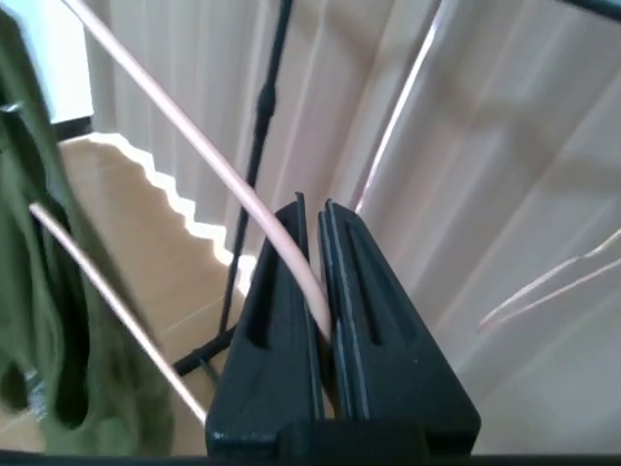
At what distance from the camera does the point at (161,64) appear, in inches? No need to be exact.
46 in, roughly.
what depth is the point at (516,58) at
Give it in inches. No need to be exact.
That's 25 in.
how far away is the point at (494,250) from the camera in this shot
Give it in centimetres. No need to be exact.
It's about 81 cm away.
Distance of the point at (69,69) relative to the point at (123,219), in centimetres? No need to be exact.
About 58 cm apart.
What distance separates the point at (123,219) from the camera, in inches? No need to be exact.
Around 57 in.
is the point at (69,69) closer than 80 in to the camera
yes
